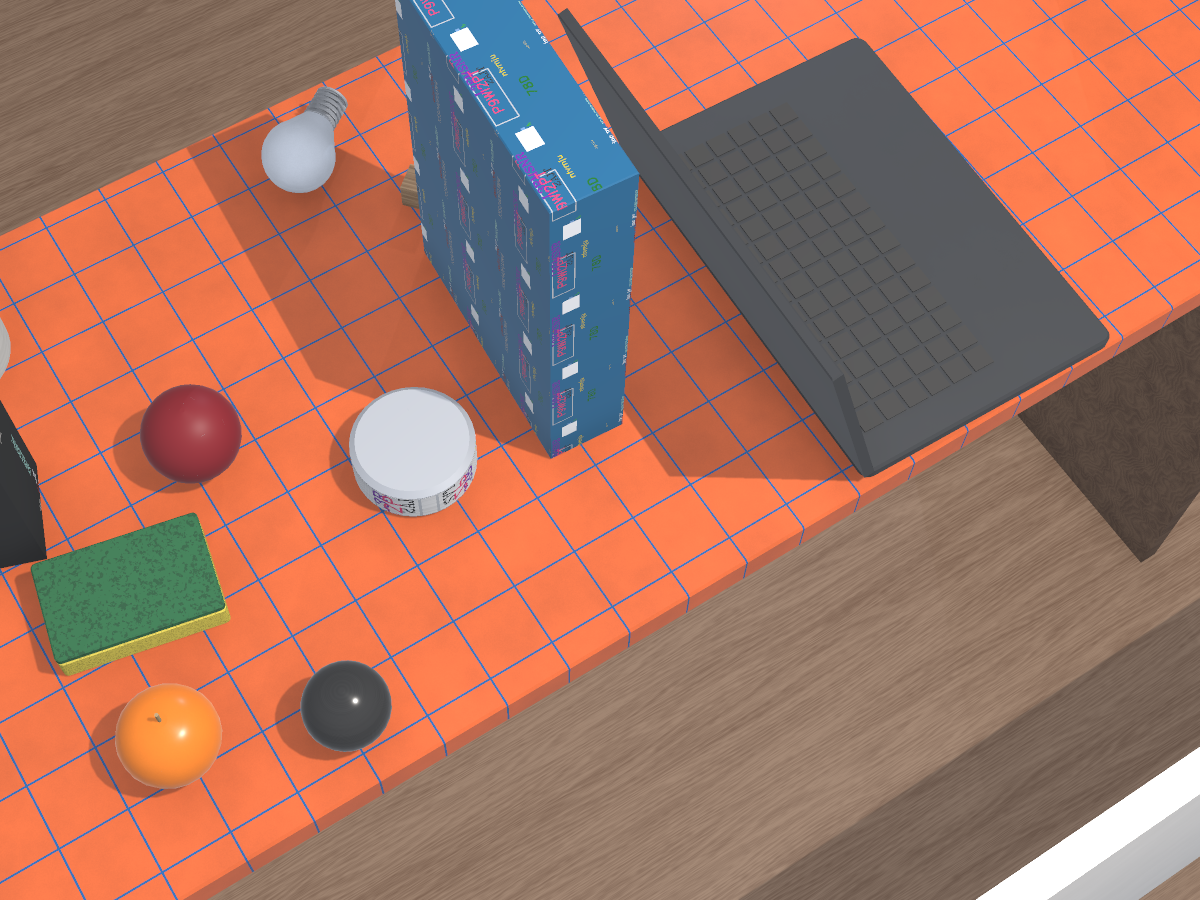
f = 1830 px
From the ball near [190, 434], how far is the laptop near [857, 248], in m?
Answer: Straight line: 0.49 m.
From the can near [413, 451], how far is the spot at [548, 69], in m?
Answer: Straight line: 0.30 m.
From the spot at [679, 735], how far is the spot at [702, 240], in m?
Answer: Straight line: 0.81 m.
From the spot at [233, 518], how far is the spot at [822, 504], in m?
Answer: Straight line: 0.40 m.
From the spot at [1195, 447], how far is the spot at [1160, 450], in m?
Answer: Straight line: 0.06 m.
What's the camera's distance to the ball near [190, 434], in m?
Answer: About 1.19 m from the camera.
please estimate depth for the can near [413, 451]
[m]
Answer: The camera is 1.22 m from the can near [413, 451].
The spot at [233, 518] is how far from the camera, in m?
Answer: 1.23 m, roughly.
